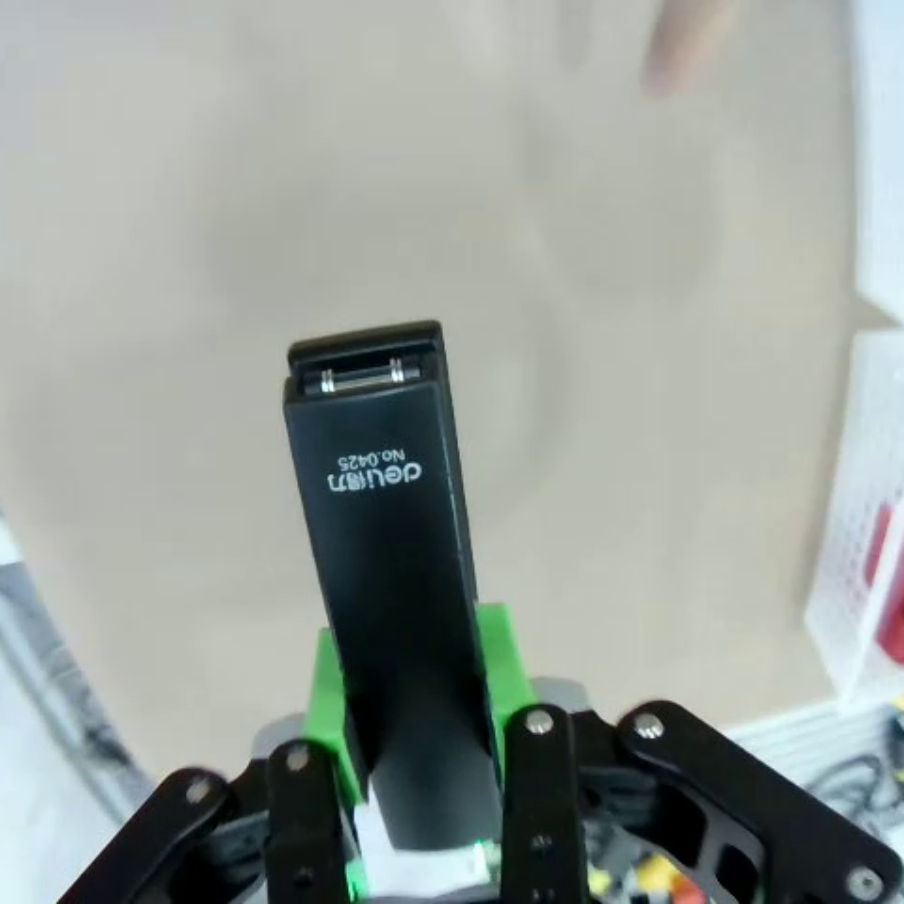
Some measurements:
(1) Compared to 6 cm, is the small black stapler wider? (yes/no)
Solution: No.
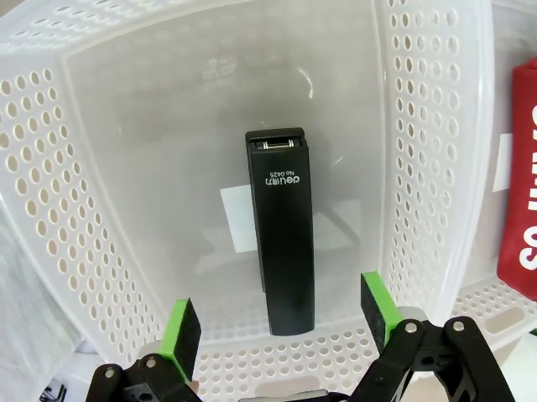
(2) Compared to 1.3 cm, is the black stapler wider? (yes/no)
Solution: Yes.
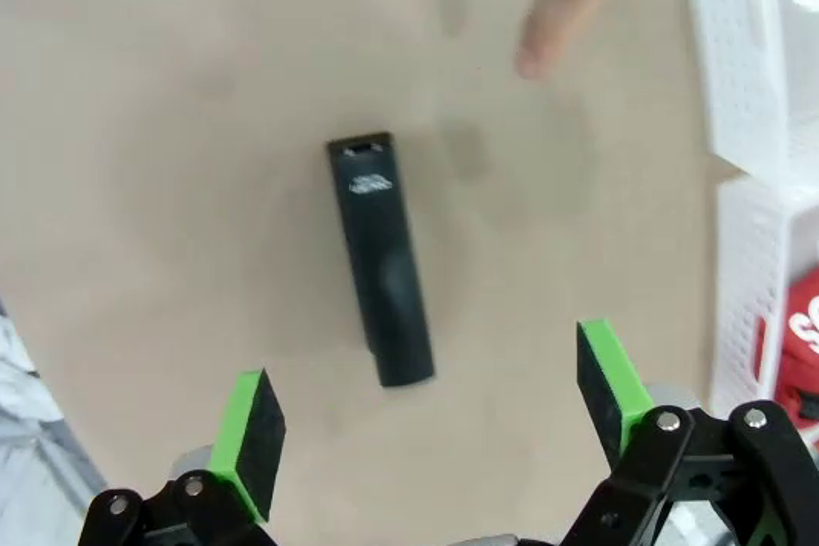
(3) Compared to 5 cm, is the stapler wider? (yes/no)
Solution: No.
